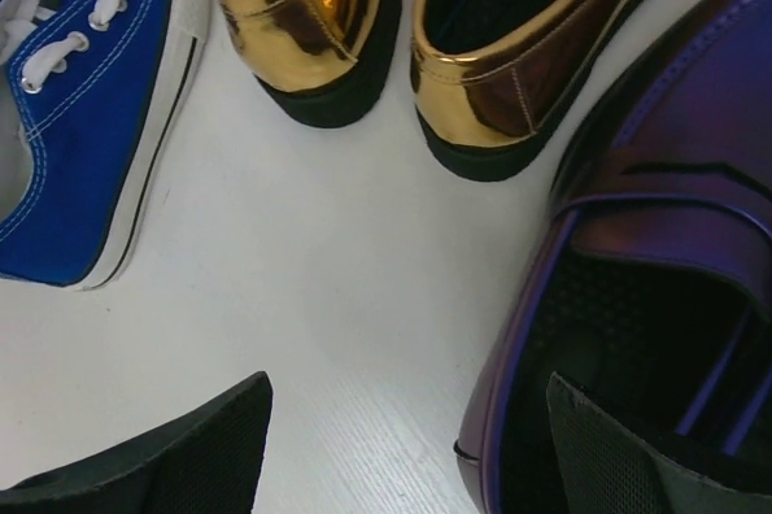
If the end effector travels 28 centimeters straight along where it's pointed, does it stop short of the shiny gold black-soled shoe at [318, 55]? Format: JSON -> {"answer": false}
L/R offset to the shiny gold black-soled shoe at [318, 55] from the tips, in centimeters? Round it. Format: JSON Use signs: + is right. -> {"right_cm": -4}
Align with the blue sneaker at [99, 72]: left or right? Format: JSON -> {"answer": "left"}
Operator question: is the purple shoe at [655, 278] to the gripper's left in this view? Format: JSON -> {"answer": false}
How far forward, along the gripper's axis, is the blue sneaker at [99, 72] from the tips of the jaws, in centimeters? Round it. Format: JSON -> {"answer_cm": 20}
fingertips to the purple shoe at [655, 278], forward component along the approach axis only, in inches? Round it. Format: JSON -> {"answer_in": 3}
